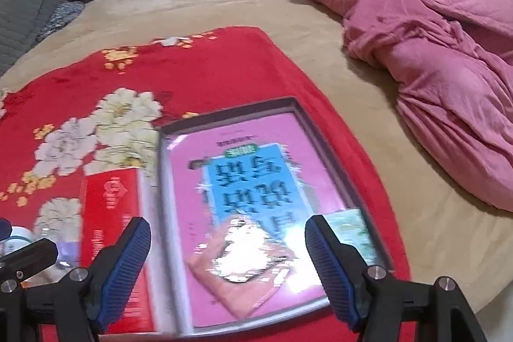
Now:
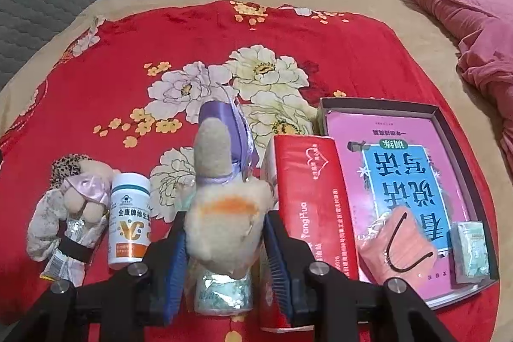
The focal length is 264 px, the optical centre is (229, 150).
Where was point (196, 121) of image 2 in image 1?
[65, 173]
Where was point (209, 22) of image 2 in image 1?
[85, 76]
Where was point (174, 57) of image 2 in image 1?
[56, 118]
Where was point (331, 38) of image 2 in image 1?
[192, 60]
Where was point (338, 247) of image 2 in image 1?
hidden
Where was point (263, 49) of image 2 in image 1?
[124, 91]
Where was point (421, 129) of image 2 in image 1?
[279, 125]
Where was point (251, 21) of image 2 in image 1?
[120, 65]
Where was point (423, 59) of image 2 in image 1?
[298, 51]
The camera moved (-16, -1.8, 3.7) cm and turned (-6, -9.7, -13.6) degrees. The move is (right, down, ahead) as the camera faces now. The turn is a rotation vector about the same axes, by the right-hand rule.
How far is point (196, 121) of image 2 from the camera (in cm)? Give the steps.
In image 1: (65, 173)
Lens distortion: too large to triangulate
Depth by eye ~ 38.5 cm
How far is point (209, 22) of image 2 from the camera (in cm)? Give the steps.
In image 1: (85, 76)
Lens distortion: too large to triangulate
Depth by eye ~ 57.7 cm
